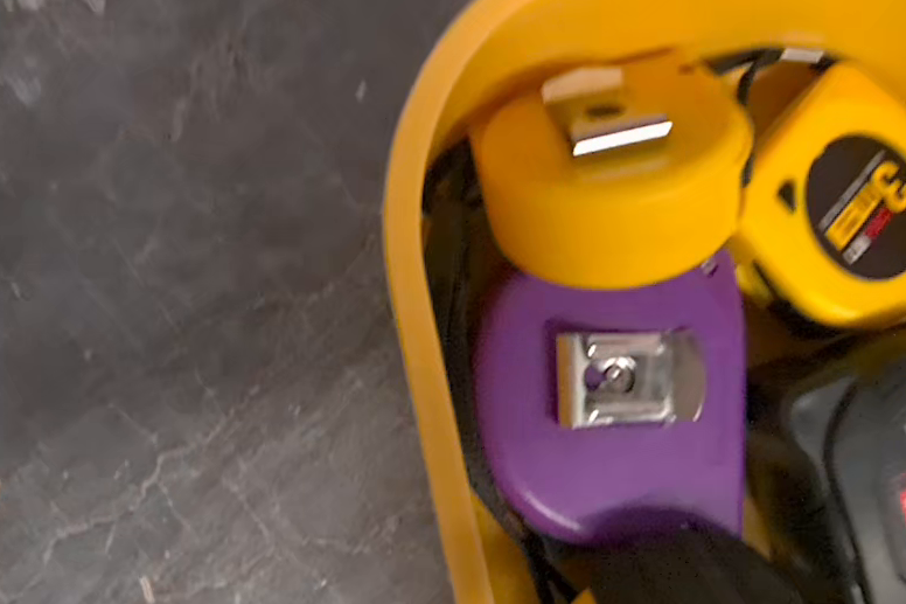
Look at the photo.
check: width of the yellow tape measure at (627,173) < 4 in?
Yep.
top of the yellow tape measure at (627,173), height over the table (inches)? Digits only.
2.1
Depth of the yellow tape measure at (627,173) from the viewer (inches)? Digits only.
6.1
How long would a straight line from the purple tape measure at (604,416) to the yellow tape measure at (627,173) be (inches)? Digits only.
2.0
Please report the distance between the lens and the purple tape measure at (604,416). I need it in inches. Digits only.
6.9
